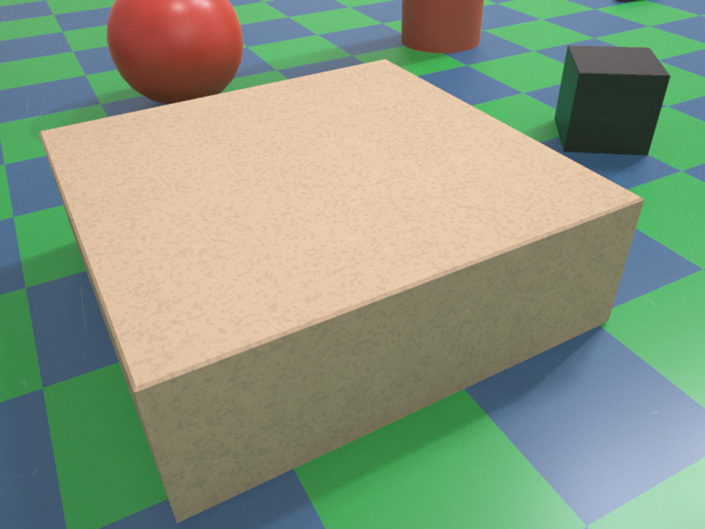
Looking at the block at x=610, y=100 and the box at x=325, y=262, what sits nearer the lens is the box.
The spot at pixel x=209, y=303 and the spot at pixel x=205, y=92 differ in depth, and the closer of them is the spot at pixel x=209, y=303.
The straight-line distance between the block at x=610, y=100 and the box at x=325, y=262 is 21cm.
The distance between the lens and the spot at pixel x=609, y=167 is 32cm.
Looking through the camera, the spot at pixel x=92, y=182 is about 21cm away.
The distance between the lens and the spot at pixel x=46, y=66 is 45cm.
